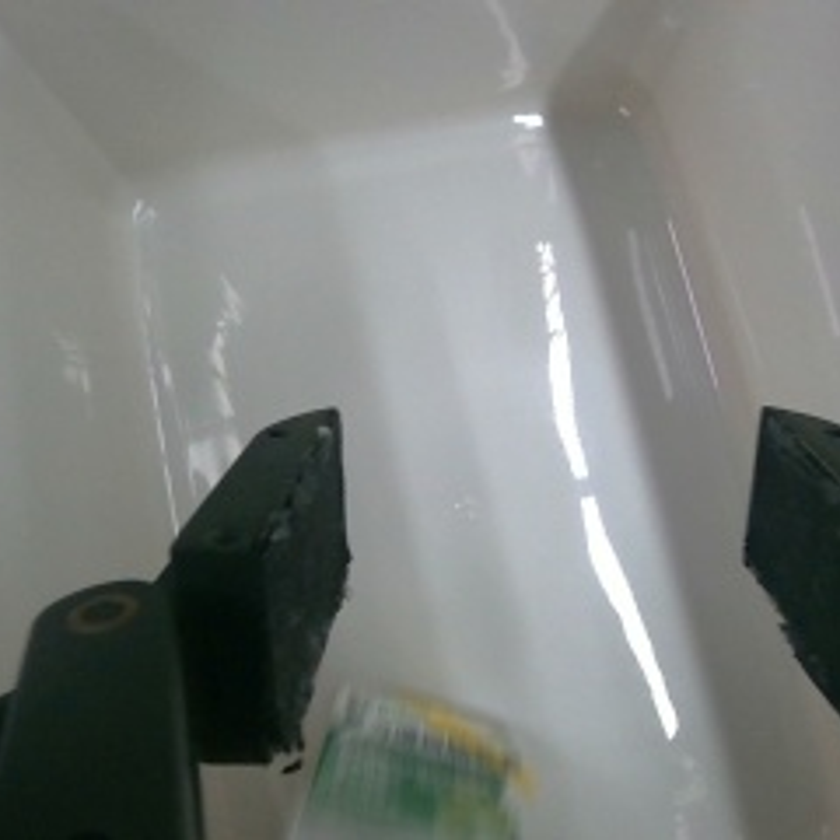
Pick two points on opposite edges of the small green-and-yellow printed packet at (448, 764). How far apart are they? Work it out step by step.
True span ≈ 5.3 cm
Edge pixels: (316, 764), (523, 764)
Span in pixels = 523 - 316 = 207 px
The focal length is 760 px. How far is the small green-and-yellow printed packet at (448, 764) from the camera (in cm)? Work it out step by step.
Distance = focal length · true span / span in pixels = 760 · 5.3 / 207 = 19.5 cm
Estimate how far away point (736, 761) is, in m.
0.20
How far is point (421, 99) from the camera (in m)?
0.21
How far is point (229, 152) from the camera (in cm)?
21.4
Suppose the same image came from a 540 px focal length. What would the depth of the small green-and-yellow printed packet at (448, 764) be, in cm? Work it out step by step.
Distance = focal length · true span / span in pixels = 540 · 5.3 / 207 = 13.8 cm
